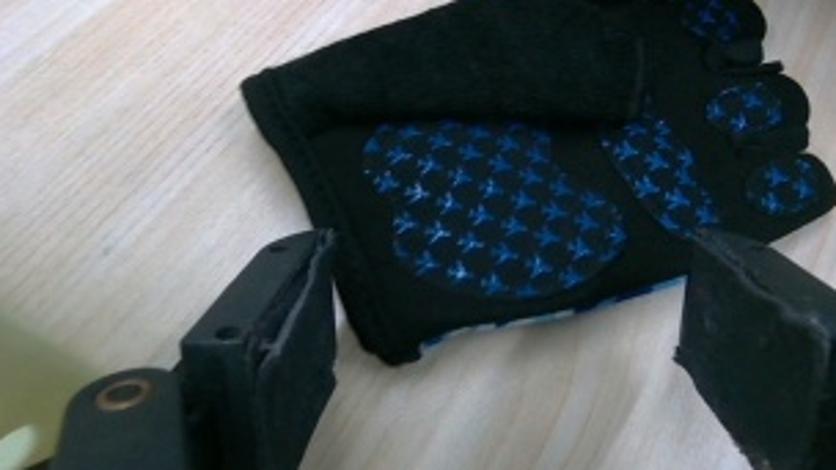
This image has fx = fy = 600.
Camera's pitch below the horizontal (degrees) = 66
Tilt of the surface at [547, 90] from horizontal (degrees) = 8
